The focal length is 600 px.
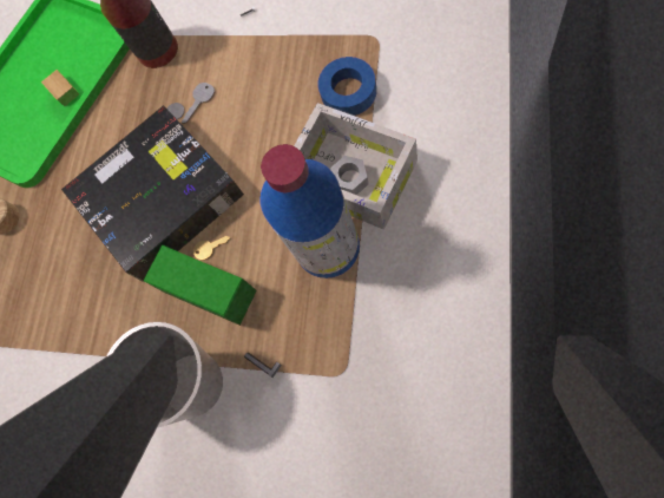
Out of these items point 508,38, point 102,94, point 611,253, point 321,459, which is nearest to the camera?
point 321,459

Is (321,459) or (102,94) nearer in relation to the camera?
(321,459)

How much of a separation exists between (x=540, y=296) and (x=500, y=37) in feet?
2.273

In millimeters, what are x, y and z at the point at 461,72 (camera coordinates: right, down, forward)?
(133, -180, 601)

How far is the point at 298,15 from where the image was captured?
0.655 metres

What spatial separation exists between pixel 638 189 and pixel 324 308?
410 millimetres

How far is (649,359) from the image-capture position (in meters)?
0.634

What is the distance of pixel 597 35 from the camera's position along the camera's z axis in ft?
2.949

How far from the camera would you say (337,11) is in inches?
25.54

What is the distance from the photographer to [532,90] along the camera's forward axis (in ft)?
4.313

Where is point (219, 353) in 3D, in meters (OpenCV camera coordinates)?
(-0.103, 0.096, 0.551)

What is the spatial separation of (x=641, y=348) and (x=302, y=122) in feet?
1.483

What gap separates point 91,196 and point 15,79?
21.4 centimetres

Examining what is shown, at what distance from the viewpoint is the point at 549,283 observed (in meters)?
1.180

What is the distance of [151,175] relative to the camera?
58.0cm

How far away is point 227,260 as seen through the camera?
22.78 inches

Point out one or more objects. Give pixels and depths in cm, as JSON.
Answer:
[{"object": "tray", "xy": [367, 145], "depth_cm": 58.4}, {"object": "block", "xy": [201, 284], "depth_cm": 52.5}, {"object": "bottle", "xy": [308, 211], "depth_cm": 42.5}, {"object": "hex key", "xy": [262, 365], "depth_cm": 53.6}, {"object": "box", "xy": [151, 192], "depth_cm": 57.4}]
